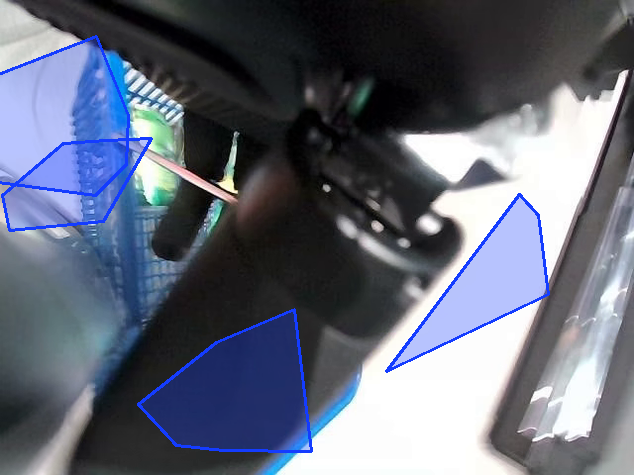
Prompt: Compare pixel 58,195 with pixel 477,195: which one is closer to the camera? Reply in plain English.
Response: I'd say pixel 58,195.

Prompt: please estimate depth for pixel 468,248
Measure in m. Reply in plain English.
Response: 0.811 metres or so.

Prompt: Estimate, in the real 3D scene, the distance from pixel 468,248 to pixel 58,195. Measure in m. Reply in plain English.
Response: They're about 0.885 metres apart.

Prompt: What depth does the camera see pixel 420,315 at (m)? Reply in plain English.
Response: Somewhere near 0.739 metres.

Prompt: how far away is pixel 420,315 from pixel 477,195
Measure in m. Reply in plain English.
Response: 0.380 metres

